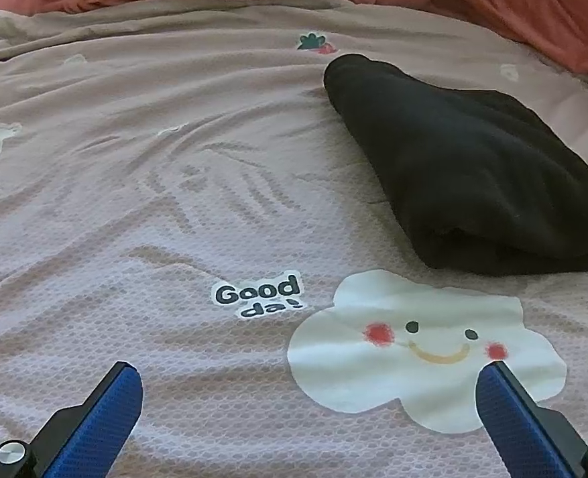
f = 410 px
Question: Need to know the nearer one: the point at column 367, row 399 or the mauve bedsheet @ column 105, row 229.
Answer: the point at column 367, row 399

Question: how far the point at column 302, row 322 from the black garment @ column 475, row 177
(in centimetres)
Answer: 13 centimeters

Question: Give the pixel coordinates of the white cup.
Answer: not in this picture

Question: Say the depth of the point at column 217, row 53. (in centimetres)
Answer: 44 centimeters

